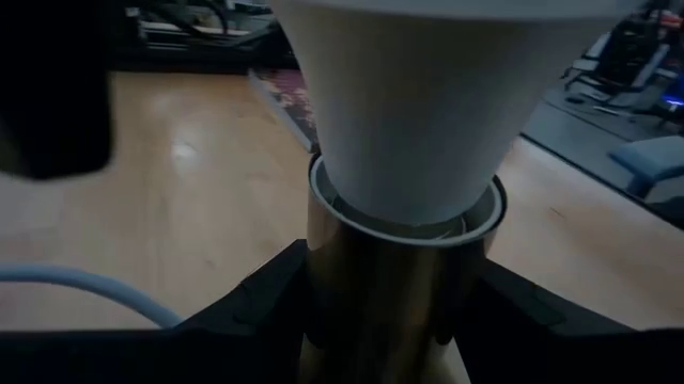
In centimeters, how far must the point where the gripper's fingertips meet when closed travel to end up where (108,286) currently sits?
9.2

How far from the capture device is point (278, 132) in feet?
0.788

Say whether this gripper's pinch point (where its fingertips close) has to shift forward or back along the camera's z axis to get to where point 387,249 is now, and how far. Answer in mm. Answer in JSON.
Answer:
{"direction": "back", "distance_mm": 46}

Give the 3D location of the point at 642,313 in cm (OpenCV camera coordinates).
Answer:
(14.4, 5.7, 16.6)

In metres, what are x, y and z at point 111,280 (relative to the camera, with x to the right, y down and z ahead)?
(-0.082, 0.030, 0.120)

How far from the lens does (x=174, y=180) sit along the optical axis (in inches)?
6.82

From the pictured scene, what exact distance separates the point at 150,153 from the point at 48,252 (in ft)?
0.257

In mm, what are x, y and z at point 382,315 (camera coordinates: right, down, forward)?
(8, 25, 73)

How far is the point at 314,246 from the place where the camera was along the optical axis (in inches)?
2.97

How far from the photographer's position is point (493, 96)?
4.9 centimetres

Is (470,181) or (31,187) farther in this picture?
(31,187)

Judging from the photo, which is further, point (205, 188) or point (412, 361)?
point (205, 188)

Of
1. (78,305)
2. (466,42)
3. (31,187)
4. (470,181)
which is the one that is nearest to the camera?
(466,42)

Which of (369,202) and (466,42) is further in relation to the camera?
(369,202)

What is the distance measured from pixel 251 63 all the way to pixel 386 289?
308 millimetres

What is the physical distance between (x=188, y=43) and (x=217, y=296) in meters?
0.262

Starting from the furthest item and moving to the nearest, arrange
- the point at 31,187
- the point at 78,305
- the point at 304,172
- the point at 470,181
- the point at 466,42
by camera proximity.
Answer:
the point at 304,172 → the point at 31,187 → the point at 78,305 → the point at 470,181 → the point at 466,42

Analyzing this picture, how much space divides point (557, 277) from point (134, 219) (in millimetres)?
203

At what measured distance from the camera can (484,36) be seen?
0.134 ft

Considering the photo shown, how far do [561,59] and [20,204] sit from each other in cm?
19.0

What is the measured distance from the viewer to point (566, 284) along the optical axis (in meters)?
0.173

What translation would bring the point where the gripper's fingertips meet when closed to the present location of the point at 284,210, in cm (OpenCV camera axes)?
(-4.0, -1.1, 6.4)

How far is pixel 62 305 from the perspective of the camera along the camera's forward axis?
0.112 m

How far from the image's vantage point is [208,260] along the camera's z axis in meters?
0.137

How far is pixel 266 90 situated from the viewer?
279 millimetres

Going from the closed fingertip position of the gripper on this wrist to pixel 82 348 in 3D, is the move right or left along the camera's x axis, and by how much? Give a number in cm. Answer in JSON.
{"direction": "left", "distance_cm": 3.7}

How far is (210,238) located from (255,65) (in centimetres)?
22.6
